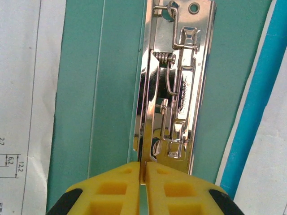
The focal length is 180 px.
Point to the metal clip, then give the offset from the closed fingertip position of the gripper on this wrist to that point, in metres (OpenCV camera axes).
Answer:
(177,90), offset (0.016, -0.043, -0.004)

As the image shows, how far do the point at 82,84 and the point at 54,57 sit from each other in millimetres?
19

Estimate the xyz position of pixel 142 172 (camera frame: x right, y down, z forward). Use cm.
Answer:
(0.0, 3.4, 9.2)

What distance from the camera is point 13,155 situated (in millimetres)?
90

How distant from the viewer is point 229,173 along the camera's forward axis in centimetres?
9.9

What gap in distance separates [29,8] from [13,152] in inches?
2.86

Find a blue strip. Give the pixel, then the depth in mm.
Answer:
[260, 90], 95 mm

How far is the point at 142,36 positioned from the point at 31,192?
10.0 cm

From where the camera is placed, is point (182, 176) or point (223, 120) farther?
point (223, 120)

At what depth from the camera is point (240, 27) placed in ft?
0.303

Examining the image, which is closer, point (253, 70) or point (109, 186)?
point (109, 186)

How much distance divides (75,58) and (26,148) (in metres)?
0.053

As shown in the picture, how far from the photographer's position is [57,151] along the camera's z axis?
0.091m

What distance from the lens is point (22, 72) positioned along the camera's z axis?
3.43 inches

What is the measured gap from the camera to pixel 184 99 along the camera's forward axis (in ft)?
0.299

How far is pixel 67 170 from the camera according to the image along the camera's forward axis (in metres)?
0.092

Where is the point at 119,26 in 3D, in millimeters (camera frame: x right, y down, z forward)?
(-12, -41, 88)

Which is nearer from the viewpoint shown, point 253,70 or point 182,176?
point 182,176

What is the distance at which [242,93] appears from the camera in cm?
9.5
